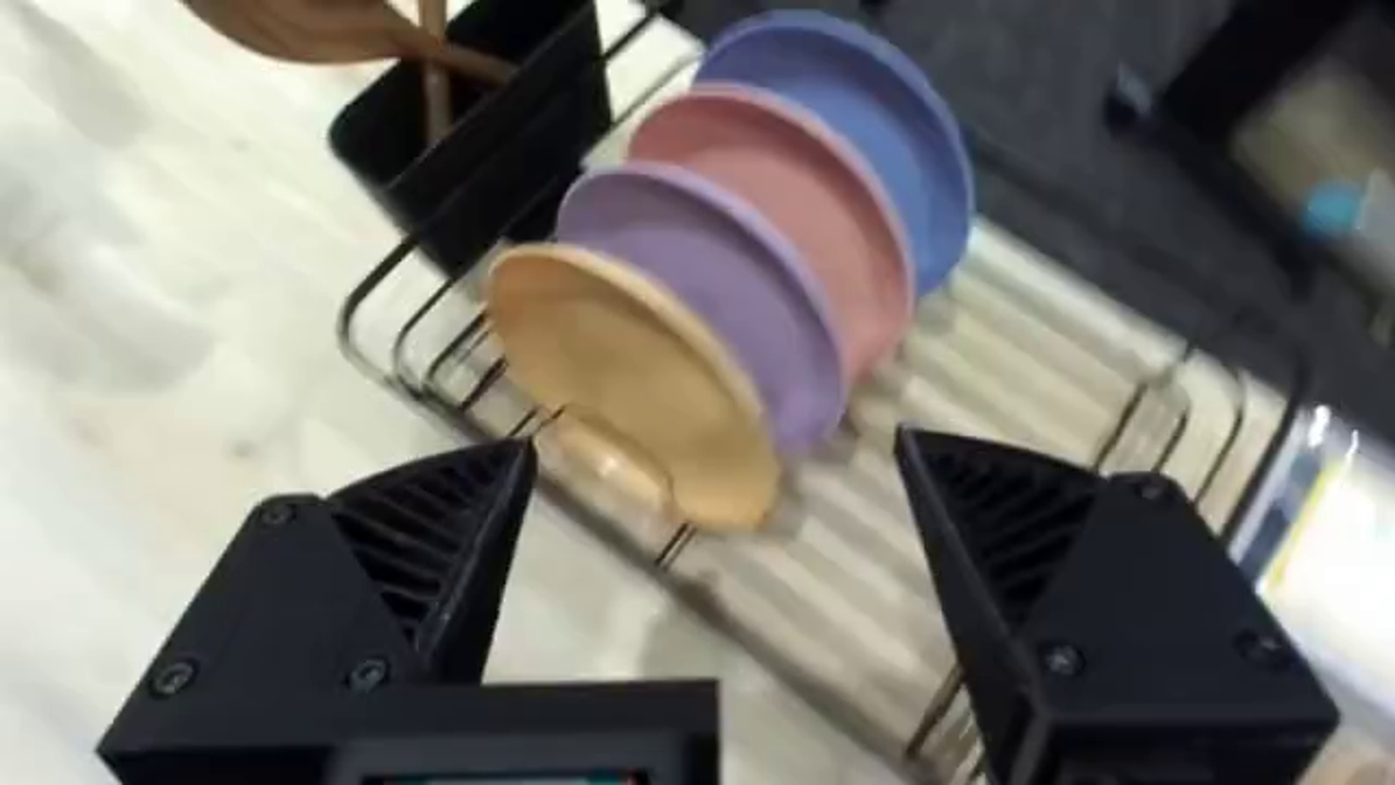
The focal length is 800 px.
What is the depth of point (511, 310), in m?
0.406
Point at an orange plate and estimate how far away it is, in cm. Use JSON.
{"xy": [633, 393], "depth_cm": 40.7}
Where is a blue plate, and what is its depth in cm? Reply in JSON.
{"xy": [875, 99], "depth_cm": 39.9}
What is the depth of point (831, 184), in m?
0.373
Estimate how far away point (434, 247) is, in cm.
43.1
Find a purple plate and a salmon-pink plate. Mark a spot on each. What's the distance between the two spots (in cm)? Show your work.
Purple plate: pixel (731, 275), depth ~ 38.5 cm
Salmon-pink plate: pixel (825, 195), depth ~ 38.0 cm
Difference in the image plane ~ 5.8 cm
Depth difference = 38.5 - 38.0 = 0.5 cm
Total distance = sqrt(difference in the image plane**2 + depth difference**2) = sqrt(5.8**2 + 0.5**2) = 5.8 cm
